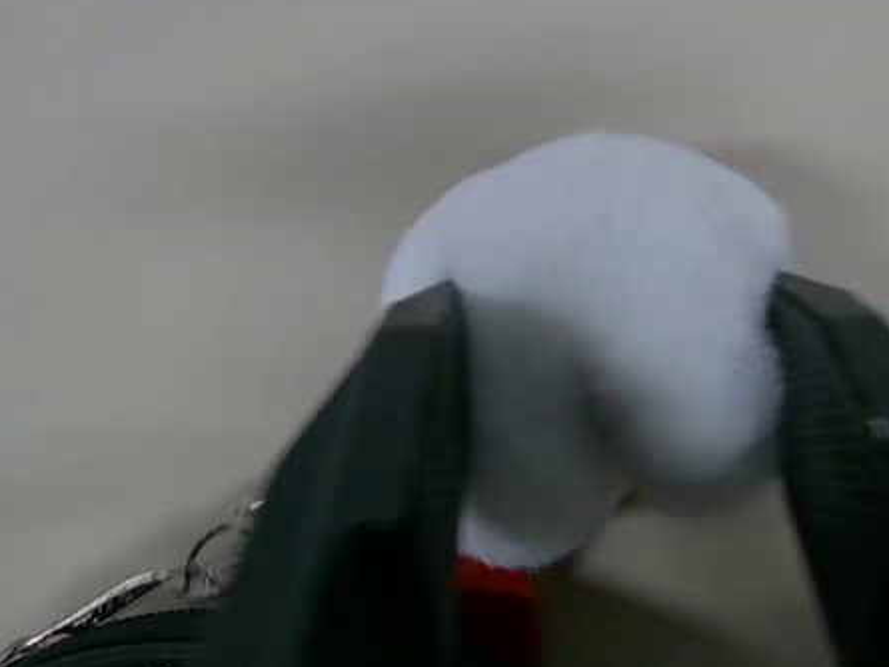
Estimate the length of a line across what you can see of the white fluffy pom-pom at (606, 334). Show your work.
Real span ~ 4.4 cm
Opposite edges: (547, 145), (659, 503)
Span in pixels = sqrt((659 - 547)**2 + (503 - 145)**2) = 375 px
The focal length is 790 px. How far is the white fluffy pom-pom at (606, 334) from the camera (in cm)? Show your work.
Distance from the camera = focal length * real span / span in pixels = 790 * 4.4 / 375 = 9.3 cm
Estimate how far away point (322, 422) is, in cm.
7.2
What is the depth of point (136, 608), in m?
0.115
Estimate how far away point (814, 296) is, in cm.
8.2
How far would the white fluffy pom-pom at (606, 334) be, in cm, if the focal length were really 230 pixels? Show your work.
Distance from the camera = focal length * real span / span in pixels = 230 * 4.4 / 375 = 2.7 cm
